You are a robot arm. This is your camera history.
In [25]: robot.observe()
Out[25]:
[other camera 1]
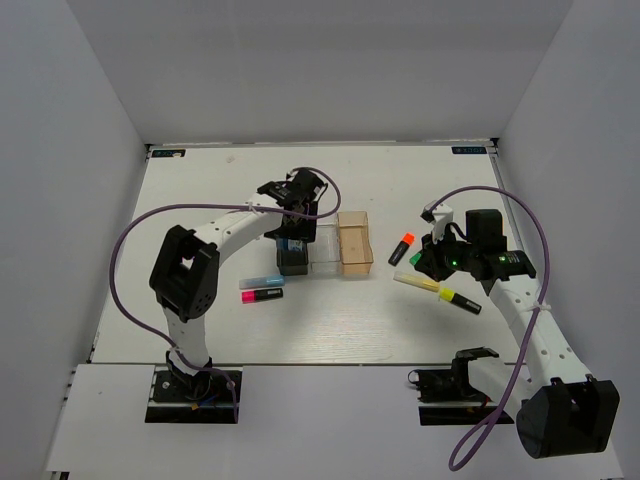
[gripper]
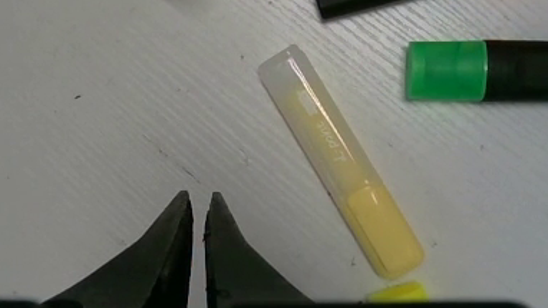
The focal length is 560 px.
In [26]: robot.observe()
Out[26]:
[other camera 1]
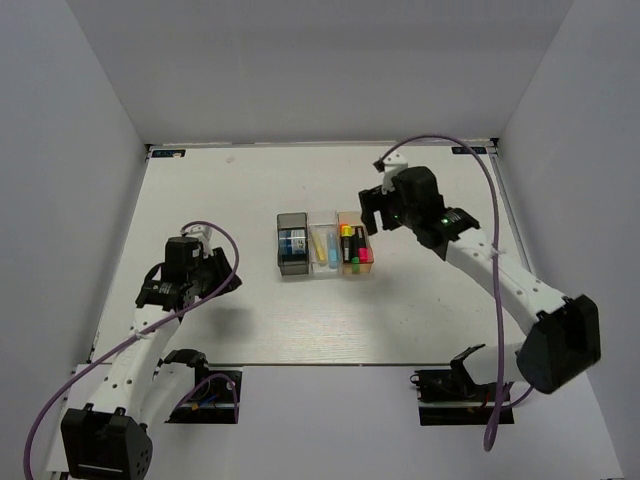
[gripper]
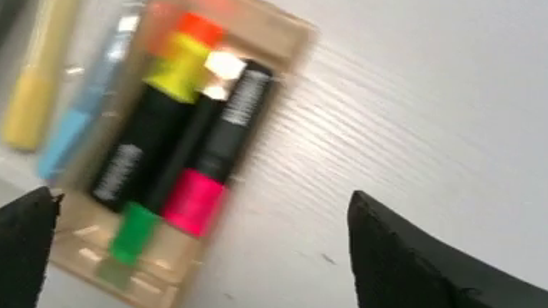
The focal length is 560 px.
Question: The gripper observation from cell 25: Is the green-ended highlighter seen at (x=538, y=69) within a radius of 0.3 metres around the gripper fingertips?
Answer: Yep

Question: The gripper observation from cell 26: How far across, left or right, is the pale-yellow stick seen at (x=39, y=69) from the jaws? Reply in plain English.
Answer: The left-right offset of the pale-yellow stick seen at (x=39, y=69) with respect to the end effector is 0.105 metres left.

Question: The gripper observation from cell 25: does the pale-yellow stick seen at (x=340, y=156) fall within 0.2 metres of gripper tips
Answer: Yep

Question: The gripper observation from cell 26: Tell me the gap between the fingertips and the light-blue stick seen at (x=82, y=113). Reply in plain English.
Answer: The light-blue stick seen at (x=82, y=113) lies roughly 0.191 metres from the fingertips.

